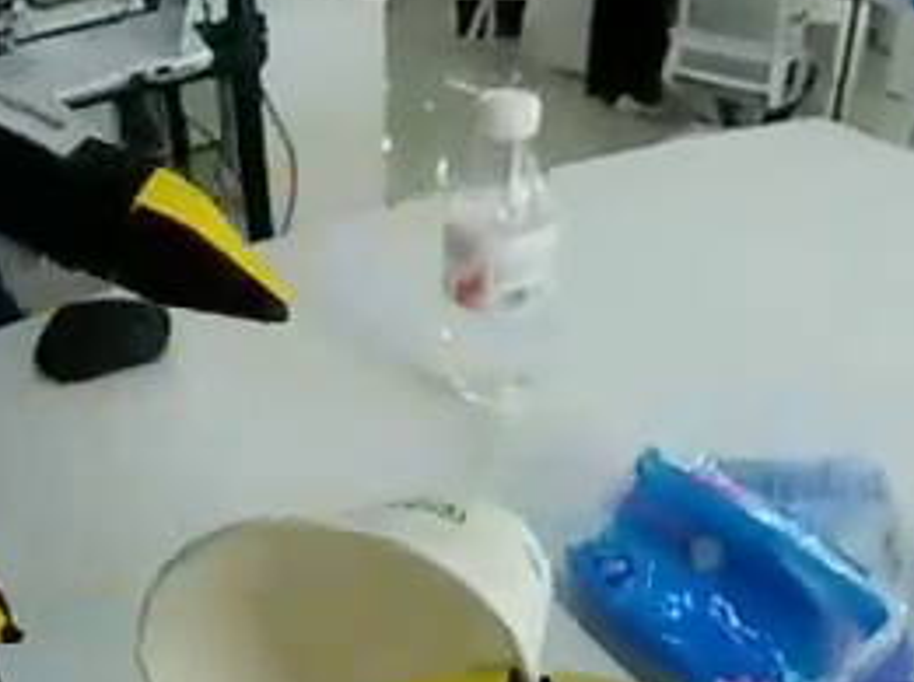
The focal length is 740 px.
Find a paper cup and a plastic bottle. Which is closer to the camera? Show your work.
Paper cup: at (278, 624), depth: about 12.3 cm
Plastic bottle: at (502, 232), depth: about 36.6 cm
Compare the depths: 12.3 < 36.6
Closer to the camera: paper cup
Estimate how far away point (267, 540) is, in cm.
12.0
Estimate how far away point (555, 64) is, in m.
4.49
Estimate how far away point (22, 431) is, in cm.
36.6
